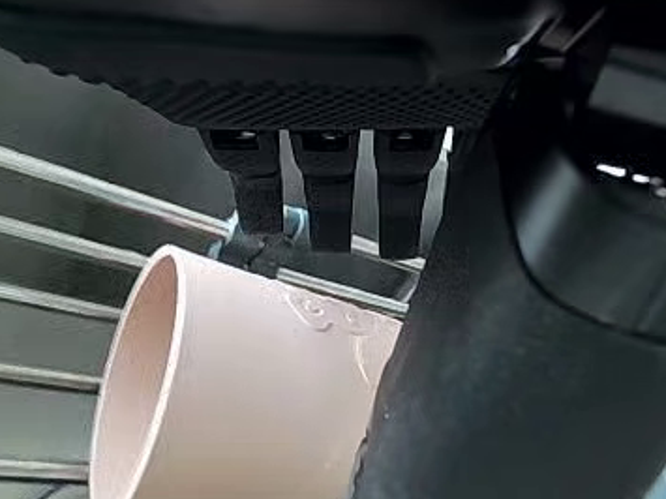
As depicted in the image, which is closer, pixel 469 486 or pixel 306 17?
pixel 306 17

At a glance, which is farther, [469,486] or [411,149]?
[411,149]

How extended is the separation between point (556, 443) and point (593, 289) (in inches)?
0.92

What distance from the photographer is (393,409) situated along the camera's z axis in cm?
8.7

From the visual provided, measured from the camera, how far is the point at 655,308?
58 mm

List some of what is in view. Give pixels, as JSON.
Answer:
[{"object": "cup", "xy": [246, 411]}]

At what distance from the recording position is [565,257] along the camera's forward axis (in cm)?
6.1

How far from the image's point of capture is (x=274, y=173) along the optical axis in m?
0.153

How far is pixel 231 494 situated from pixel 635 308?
0.171 meters

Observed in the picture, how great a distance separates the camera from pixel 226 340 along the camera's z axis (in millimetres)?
188

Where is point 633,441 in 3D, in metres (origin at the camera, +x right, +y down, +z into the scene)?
(0.037, 0.024, 0.069)

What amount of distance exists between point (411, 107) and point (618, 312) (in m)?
0.046

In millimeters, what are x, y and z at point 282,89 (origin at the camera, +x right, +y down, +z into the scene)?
(-8, -25, 90)

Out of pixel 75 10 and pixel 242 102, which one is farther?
pixel 242 102

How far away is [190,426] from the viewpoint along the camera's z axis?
0.183 meters

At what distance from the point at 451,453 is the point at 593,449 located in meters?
0.019

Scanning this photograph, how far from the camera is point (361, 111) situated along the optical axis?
0.094 meters

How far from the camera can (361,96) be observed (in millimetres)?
91
